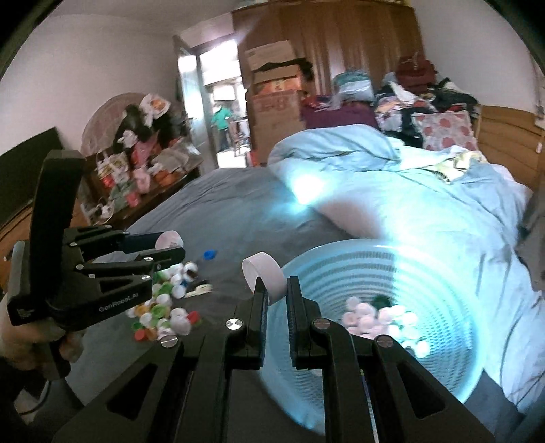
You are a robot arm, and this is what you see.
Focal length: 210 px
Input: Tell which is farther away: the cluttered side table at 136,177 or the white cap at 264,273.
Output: cluttered side table
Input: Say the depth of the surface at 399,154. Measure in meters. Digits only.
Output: 0.80
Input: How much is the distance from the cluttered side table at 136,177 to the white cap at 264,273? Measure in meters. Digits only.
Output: 1.68
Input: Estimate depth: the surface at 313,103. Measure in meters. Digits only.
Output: 1.38
